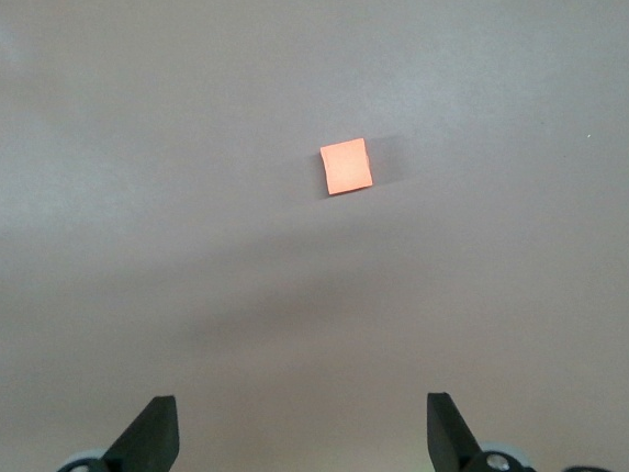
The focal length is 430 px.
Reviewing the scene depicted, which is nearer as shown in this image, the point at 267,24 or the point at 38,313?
the point at 267,24

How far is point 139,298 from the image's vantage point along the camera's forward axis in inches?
27.28

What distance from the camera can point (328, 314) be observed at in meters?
0.660

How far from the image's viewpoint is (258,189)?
2.099 ft

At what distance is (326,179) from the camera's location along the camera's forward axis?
2.051 ft

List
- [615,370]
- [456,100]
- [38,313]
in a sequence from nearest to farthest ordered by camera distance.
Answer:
1. [456,100]
2. [615,370]
3. [38,313]

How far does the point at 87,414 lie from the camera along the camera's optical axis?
0.744 m

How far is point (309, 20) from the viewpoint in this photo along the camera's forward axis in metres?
0.588

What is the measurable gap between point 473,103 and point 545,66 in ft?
0.339

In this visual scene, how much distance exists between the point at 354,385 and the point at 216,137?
1.443ft

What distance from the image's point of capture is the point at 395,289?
64.1 cm

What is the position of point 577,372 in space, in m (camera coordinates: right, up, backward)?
(0.406, -0.211, -0.629)

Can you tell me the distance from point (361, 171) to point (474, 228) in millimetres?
193

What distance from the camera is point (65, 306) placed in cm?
71.2

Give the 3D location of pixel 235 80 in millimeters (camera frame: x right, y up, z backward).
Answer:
(-113, 222, -615)

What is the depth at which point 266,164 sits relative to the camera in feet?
2.073

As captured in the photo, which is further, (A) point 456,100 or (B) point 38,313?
(B) point 38,313

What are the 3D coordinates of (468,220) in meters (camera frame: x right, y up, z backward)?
(0.224, 0.023, -0.610)

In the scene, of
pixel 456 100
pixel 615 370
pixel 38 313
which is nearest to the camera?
pixel 456 100

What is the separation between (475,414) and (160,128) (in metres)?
0.659

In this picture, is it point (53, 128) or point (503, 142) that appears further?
point (53, 128)

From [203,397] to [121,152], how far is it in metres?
0.417

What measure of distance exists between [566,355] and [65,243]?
80.6 centimetres
